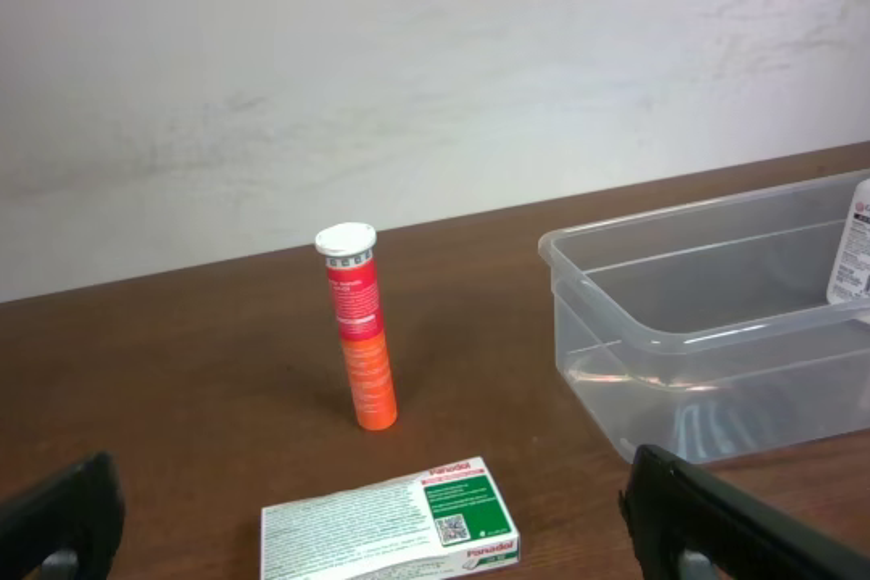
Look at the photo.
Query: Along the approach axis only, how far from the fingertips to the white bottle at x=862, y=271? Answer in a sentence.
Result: In the pointing direction, the distance still to close between the jaws and the white bottle at x=862, y=271 is 25.8 cm.
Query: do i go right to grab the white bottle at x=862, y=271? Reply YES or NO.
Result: YES
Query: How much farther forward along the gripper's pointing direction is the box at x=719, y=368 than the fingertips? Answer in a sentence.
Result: The forward offset of the box at x=719, y=368 from the gripper's fingertips along the tool axis is 13.2 cm.
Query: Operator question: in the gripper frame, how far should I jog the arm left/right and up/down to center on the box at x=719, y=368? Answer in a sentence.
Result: In gripper coordinates, pointing the fingers straight at the box at x=719, y=368 calls for a shift of 16.0 cm right and 6.7 cm down.
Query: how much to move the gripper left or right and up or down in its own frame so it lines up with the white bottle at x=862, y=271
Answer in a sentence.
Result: In the gripper's own frame, pointing the fingers straight at the white bottle at x=862, y=271 calls for a shift of 33.4 cm right and 7.3 cm down.
